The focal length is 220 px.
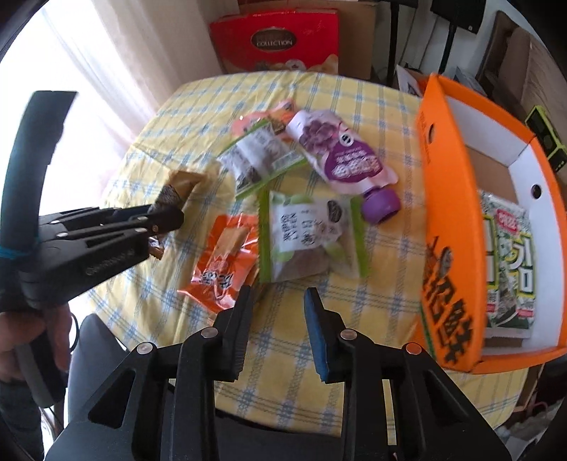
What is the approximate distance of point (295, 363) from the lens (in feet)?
0.431

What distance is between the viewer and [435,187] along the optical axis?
142 millimetres

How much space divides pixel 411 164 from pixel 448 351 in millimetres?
172

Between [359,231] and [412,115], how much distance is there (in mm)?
186

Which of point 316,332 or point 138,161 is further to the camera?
point 138,161

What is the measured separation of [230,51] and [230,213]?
1.784 ft

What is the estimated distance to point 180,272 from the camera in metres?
0.165

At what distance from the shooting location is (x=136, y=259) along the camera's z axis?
0.324ft

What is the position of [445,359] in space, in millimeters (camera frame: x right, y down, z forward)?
(86, 67, 76)

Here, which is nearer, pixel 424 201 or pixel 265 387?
pixel 265 387

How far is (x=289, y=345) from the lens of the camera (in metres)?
0.137

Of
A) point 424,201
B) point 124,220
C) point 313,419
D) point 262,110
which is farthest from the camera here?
point 262,110

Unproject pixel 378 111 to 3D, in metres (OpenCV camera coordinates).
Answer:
(0.113, -0.141, 0.215)

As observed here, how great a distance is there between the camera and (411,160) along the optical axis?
18.5 cm

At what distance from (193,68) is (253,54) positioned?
0.192 m

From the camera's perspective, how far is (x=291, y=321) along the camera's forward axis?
14.4 centimetres

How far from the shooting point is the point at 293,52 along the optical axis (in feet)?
1.368

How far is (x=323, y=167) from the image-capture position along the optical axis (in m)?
0.161

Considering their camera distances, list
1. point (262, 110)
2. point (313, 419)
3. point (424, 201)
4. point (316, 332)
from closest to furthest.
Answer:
1. point (316, 332)
2. point (313, 419)
3. point (424, 201)
4. point (262, 110)

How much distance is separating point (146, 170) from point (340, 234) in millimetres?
234

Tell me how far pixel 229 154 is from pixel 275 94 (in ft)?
0.406

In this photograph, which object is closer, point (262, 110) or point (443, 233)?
point (443, 233)

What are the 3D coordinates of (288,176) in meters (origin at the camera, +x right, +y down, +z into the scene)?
(0.005, -0.048, 0.190)
